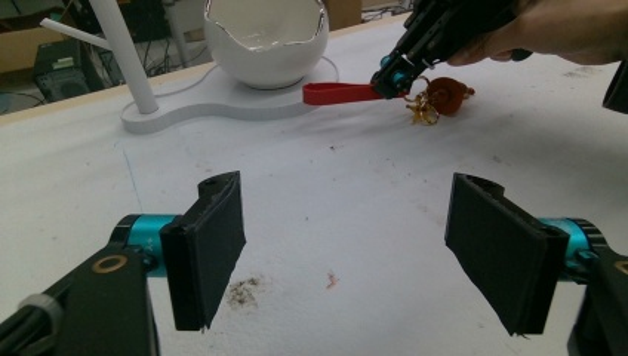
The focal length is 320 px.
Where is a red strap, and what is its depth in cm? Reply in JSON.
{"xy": [322, 92], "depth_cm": 31.8}
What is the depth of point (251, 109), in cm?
34.9
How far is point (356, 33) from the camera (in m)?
0.57
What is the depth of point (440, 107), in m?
0.35
